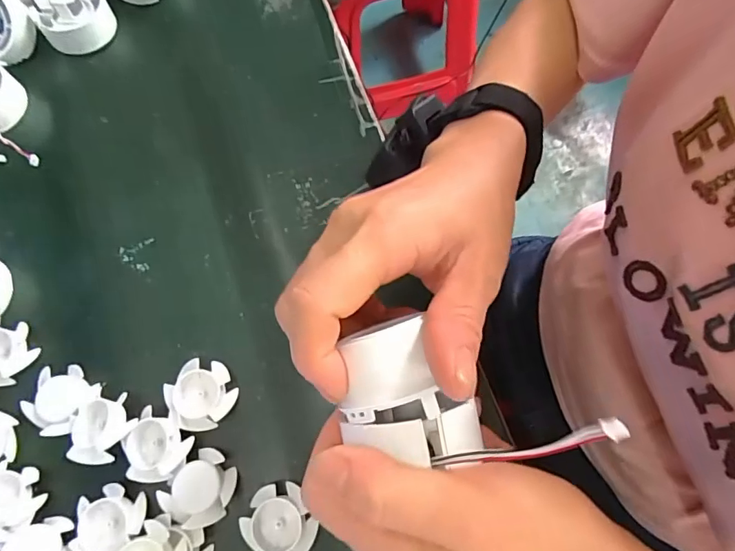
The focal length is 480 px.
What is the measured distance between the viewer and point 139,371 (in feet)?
0.988

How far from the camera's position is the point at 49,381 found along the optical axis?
293mm

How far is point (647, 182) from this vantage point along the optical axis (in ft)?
0.758

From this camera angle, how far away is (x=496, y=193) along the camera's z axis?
202mm

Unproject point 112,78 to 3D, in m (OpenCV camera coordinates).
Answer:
(-0.199, -0.154, 0.374)

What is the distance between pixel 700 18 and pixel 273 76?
0.271 metres

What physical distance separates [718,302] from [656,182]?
6.1 cm

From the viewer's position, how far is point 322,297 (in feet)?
0.529

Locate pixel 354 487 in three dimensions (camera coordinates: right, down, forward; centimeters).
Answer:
(-0.4, 7.1, 15.9)

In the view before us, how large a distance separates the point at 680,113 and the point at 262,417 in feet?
0.890

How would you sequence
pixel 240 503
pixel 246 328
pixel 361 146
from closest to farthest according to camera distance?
pixel 240 503 < pixel 246 328 < pixel 361 146

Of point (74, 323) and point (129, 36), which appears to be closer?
point (74, 323)

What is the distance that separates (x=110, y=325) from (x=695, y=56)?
14.21 inches

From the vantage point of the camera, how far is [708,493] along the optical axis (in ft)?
0.851

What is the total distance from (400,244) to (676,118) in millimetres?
145

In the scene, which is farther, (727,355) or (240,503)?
(240,503)

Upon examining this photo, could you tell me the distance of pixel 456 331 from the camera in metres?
0.165

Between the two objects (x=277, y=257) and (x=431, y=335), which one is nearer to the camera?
(x=431, y=335)

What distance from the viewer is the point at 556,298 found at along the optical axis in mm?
425

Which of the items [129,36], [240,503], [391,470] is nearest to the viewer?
[391,470]

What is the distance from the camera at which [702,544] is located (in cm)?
34.0

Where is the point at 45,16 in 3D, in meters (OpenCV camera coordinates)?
(-0.250, -0.201, 0.371)

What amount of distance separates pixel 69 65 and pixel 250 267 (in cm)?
23.5
